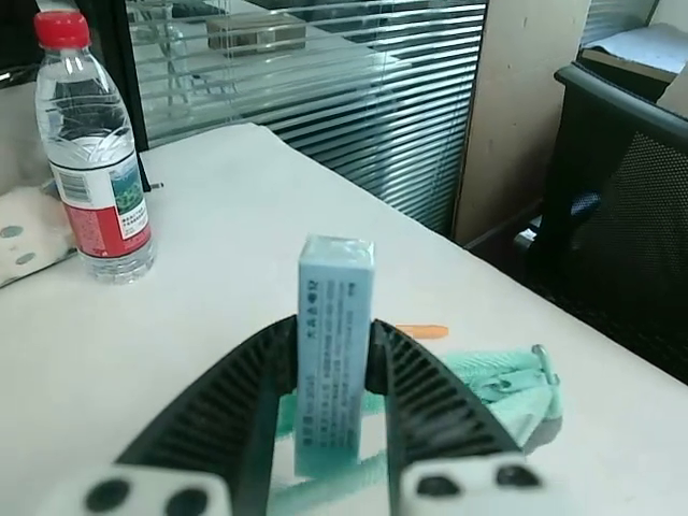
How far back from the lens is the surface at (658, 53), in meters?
About 1.441 meters
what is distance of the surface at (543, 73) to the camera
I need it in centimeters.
About 107.4 centimeters
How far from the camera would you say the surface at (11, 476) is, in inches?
About 12.0 inches
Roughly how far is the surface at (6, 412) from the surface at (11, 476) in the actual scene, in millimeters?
About 52 millimeters
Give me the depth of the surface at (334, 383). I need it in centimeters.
About 13.0 centimeters
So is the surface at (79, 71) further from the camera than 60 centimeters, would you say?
No
